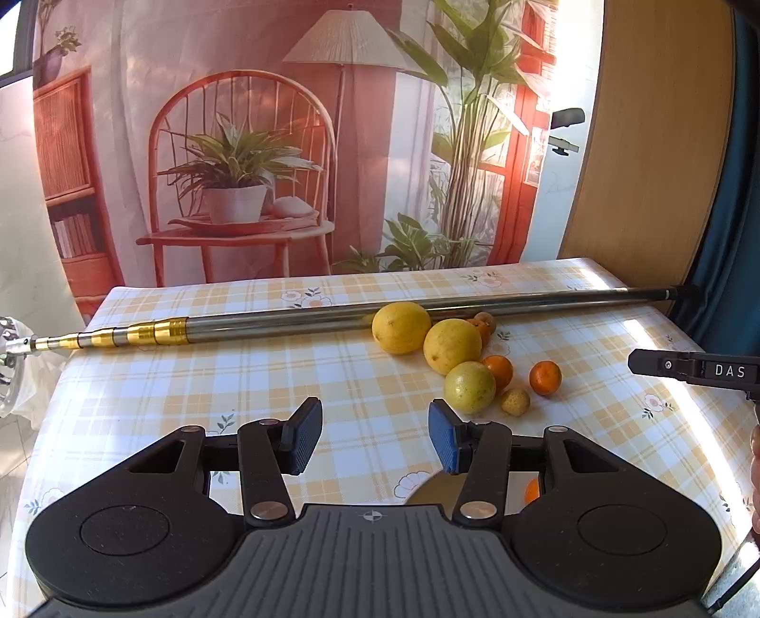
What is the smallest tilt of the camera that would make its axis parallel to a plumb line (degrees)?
56°
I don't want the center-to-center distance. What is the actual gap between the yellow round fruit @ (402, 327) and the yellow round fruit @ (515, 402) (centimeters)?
10 centimeters
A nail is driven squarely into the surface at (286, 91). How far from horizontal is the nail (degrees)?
2°
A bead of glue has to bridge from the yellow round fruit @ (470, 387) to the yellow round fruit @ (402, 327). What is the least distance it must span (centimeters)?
5 centimeters
